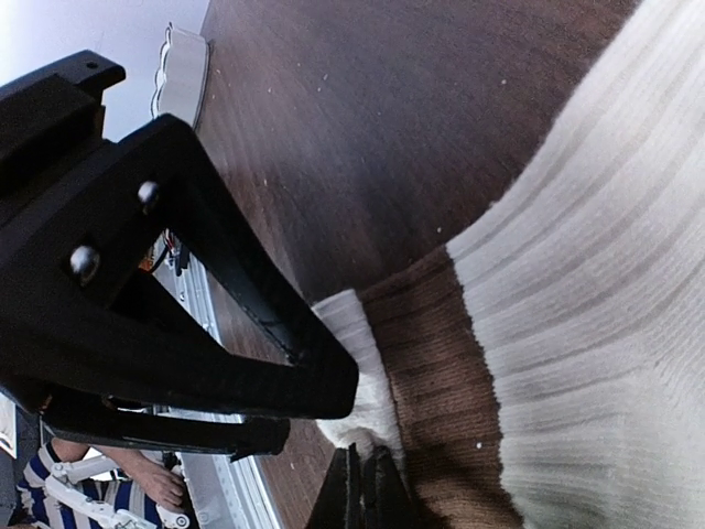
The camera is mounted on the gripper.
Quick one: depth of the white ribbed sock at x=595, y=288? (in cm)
5.4cm
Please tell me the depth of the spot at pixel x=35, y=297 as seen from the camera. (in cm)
4.0cm
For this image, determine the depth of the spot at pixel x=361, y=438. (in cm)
9.4cm
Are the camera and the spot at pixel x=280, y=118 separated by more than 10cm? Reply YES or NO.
YES
